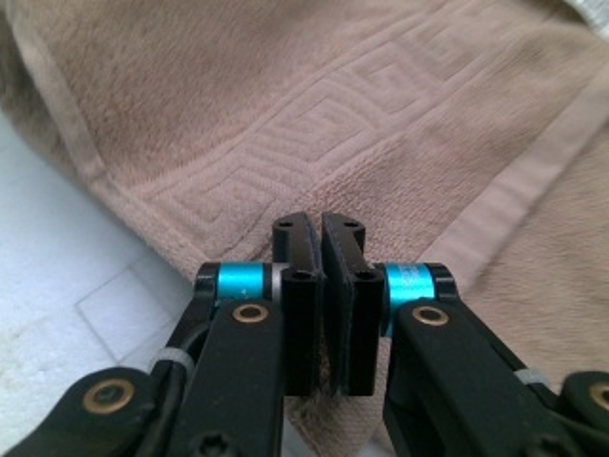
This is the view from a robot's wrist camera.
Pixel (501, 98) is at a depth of 0.193 m.
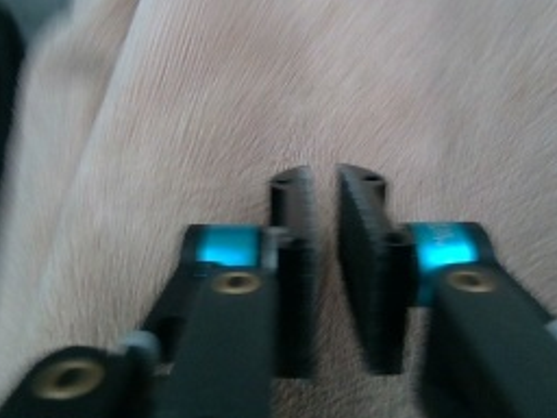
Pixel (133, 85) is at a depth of 0.171 m.
